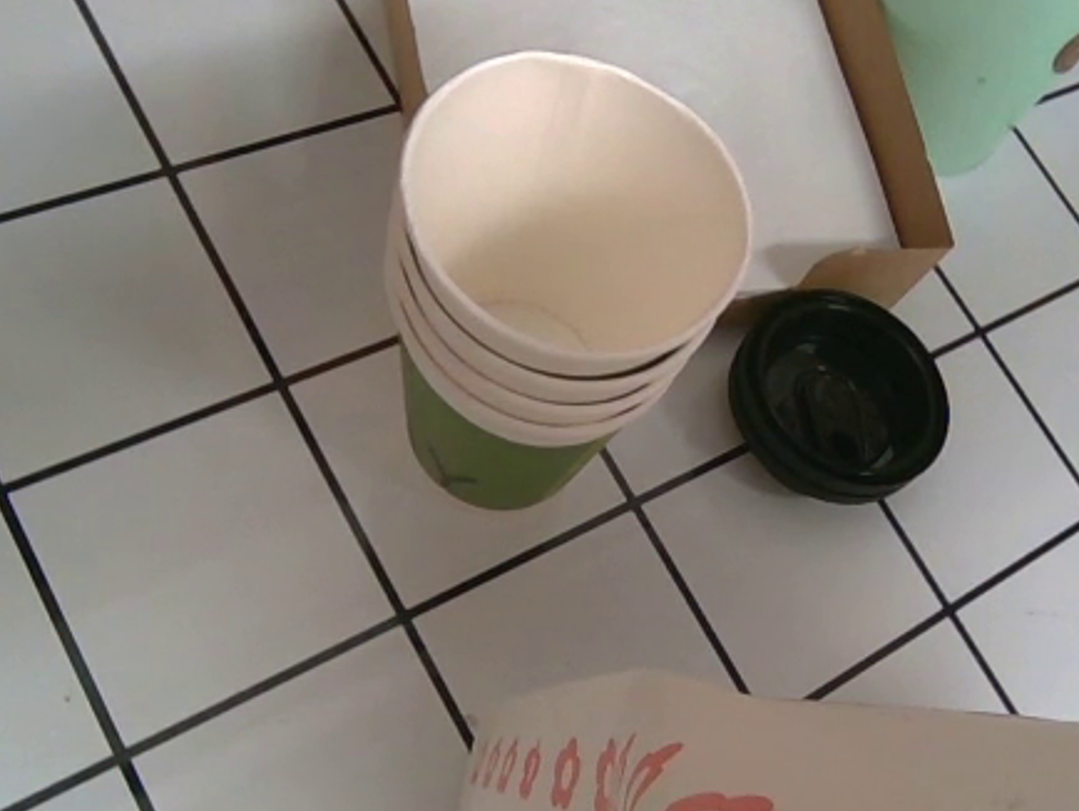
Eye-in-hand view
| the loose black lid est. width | 8.9 centimetres |
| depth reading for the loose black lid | 41.1 centimetres |
